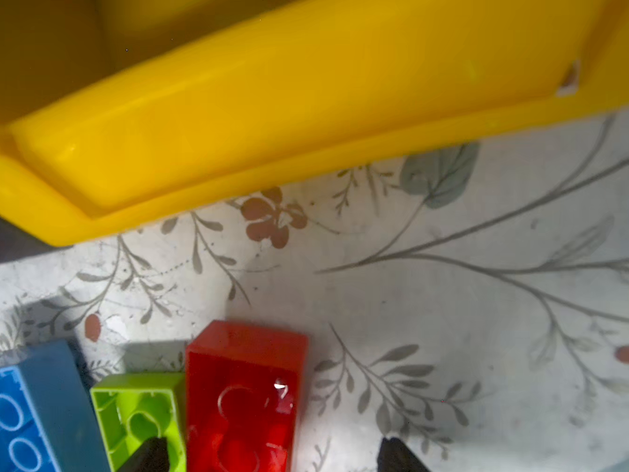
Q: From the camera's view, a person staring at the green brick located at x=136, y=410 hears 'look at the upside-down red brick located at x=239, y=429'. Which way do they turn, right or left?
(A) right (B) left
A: A
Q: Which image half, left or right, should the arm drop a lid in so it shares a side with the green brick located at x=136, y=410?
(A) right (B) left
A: B
